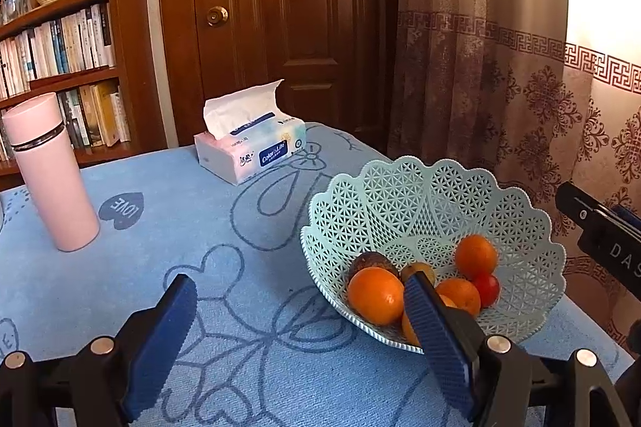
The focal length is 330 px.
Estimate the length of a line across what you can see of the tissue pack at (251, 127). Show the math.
True size ~ 13.2 cm
Edges: (197, 155), (283, 112)
Size in the image = sqrt((283 - 197)**2 + (155 - 112)**2) = 96 px
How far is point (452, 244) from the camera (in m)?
0.297
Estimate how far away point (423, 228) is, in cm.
31.7
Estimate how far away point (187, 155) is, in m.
0.476
